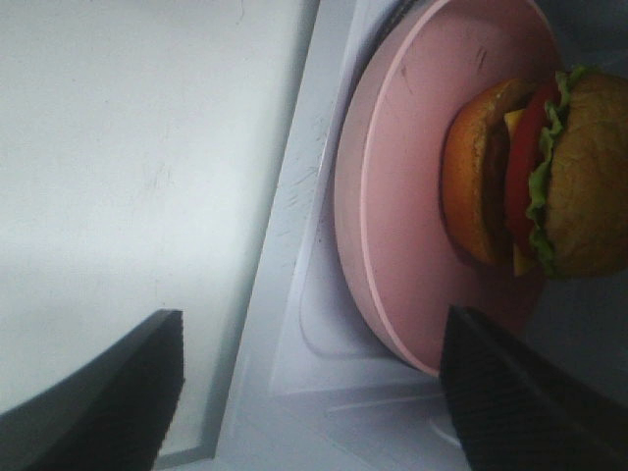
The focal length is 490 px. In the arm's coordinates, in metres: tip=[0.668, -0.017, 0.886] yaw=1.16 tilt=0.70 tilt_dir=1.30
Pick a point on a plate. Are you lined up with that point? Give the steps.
Plate: at (402, 195)
Where the gripper would land if it went straight down: (116, 224)
Offset right in the picture ≈ 0.133 m
Offset up in the picture ≈ 0.003 m
Picture right, in the arm's axes = (cos(yaw), sin(yaw)) = (cos(1.16), sin(1.16)) = (0.399, 0.917)
Picture up, in the arm's axes = (-sin(yaw), cos(yaw)) = (-0.917, 0.399)
Move = offset right × picture right + offset up × picture up = 0.133 × (0.399, 0.917) + 0.003 × (-0.917, 0.399) = (0.050, 0.123) m
Goal = tip + move = (0.668, -0.017) + (0.050, 0.123) = (0.718, 0.106) m
Length of the move = √(0.050² + 0.123²) = 0.133 m
Lined up (within 0.02 m)? 0.133 ≥ 0.02, so no
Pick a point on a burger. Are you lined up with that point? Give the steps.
Burger: at (549, 178)
Where the gripper would land if it went straight down: (116, 224)
Offset right in the picture ≈ 0.159 m
Offset up in the picture ≈ 0.019 m
Picture right, in the arm's axes = (cos(yaw), sin(yaw)) = (cos(1.16), sin(1.16)) = (0.399, 0.917)
Picture up, in the arm's axes = (-sin(yaw), cos(yaw)) = (-0.917, 0.399)
Move = offset right × picture right + offset up × picture up = 0.159 × (0.399, 0.917) + 0.019 × (-0.917, 0.399) = (0.046, 0.153) m
Goal = tip + move = (0.668, -0.017) + (0.046, 0.153) = (0.714, 0.136) m
Length of the move = √(0.046² + 0.153²) = 0.160 m
Lined up (within 0.02 m)? 0.160 ≥ 0.02, so no
